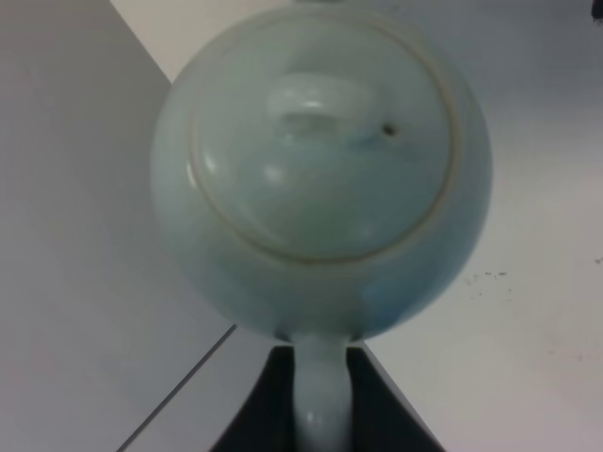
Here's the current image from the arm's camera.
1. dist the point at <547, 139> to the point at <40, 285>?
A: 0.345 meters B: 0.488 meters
A: 0.345 meters
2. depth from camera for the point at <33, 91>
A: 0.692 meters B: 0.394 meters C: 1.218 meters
B: 0.394 meters
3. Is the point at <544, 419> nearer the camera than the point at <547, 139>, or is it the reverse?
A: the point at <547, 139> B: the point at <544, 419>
A: the point at <547, 139>
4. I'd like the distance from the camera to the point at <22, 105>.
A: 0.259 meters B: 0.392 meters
B: 0.392 meters
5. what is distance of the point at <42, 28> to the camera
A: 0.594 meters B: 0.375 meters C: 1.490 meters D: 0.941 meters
B: 0.375 meters
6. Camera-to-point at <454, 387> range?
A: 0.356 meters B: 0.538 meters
A: 0.356 meters
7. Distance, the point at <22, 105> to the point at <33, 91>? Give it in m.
0.012 meters.
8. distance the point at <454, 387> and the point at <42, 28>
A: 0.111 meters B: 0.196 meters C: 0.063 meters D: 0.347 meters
D: 0.347 meters
